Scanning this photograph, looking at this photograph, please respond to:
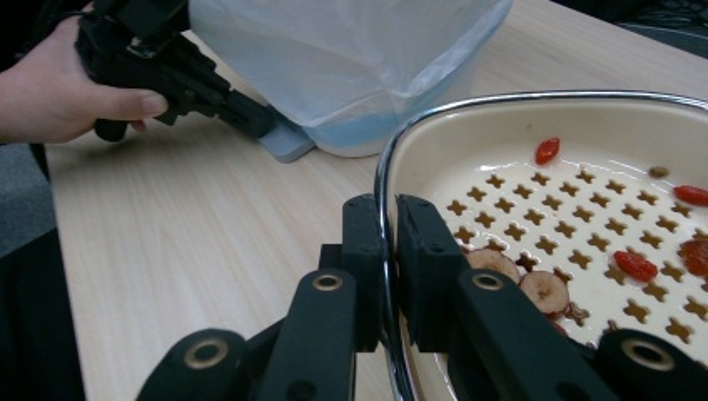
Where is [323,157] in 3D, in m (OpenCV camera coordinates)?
(-0.026, -0.036, 0.311)

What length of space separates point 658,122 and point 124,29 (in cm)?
29.7

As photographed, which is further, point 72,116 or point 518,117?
point 72,116

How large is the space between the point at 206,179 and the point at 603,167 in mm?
272

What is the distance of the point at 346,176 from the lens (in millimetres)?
295

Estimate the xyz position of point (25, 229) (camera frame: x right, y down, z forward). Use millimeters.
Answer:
(-966, 87, 1062)

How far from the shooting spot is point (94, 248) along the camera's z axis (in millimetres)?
263

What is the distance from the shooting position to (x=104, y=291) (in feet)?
0.790

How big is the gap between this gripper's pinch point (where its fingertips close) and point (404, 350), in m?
0.040

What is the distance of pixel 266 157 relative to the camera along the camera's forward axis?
314mm

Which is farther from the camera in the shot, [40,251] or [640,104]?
[40,251]

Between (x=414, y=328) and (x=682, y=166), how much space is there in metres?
0.127

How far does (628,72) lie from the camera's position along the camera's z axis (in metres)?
0.367

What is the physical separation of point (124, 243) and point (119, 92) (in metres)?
0.107

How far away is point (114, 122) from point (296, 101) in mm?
164

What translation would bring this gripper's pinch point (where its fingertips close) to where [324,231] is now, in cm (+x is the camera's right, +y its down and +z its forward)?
(-2.9, 1.6, 15.0)

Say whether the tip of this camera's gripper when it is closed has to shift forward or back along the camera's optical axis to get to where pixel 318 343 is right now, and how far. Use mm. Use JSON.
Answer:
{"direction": "back", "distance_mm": 58}

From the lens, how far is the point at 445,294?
0.247ft

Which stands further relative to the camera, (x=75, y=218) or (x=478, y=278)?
(x=75, y=218)

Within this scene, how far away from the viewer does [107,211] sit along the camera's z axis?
0.285m

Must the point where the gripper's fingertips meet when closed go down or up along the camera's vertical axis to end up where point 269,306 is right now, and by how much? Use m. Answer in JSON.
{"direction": "down", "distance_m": 0.061}

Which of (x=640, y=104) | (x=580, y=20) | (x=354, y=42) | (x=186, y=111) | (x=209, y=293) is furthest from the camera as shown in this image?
(x=580, y=20)

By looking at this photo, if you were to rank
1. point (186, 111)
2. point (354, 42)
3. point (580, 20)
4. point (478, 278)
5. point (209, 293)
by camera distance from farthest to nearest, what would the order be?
point (580, 20)
point (186, 111)
point (209, 293)
point (354, 42)
point (478, 278)

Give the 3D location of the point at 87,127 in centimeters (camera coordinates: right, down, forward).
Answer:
(-20.1, -5.5, 27.2)

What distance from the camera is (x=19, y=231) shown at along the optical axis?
3.480 feet

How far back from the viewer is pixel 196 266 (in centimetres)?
24.9
